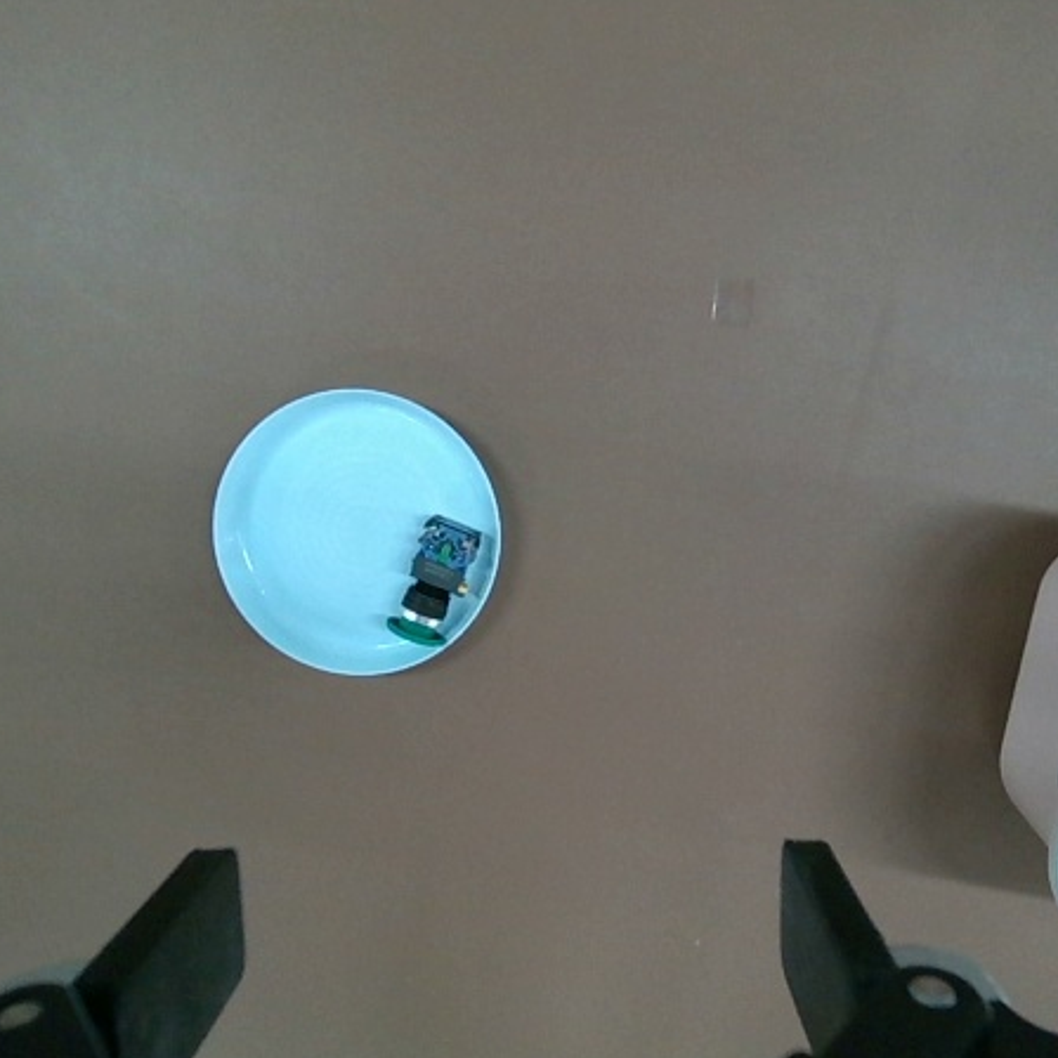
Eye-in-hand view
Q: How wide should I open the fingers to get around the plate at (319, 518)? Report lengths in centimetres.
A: About 18.7 cm.
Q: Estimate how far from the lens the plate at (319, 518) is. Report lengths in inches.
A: About 23.5 in.
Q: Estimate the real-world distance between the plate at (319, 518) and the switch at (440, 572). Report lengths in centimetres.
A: 9.2 cm or so.
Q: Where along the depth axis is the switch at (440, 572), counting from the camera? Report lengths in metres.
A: Its depth is about 0.573 m.
